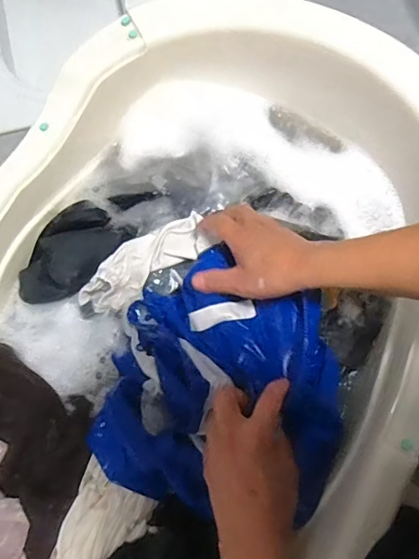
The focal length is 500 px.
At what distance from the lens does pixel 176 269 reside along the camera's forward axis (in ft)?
1.986

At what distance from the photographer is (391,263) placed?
382mm

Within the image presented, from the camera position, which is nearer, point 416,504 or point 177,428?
point 177,428

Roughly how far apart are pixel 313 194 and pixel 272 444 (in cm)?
31.3

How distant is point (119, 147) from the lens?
63.8 centimetres

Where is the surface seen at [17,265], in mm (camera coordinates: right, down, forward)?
(-230, -18, 604)

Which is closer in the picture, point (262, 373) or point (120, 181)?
point (262, 373)

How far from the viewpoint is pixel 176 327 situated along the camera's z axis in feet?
1.828

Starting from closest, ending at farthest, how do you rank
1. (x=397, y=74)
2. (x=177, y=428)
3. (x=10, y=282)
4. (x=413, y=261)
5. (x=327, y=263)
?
(x=413, y=261), (x=327, y=263), (x=177, y=428), (x=397, y=74), (x=10, y=282)

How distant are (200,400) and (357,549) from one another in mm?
182

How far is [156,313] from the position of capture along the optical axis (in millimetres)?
581

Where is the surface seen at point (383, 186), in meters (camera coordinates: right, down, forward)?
(0.219, -0.118, 0.612)

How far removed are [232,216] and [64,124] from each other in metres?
0.225

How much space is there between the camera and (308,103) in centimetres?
62.6

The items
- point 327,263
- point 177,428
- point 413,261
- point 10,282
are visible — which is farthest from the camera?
point 10,282

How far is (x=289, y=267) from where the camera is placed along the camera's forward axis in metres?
0.444

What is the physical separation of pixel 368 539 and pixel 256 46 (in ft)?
1.717

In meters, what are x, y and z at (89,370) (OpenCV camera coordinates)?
(-0.139, 0.105, 0.587)

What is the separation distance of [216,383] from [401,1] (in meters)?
0.698

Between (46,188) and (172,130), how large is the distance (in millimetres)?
177

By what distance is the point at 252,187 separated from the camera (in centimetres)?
62.7

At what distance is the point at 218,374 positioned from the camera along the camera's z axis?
50.5 centimetres
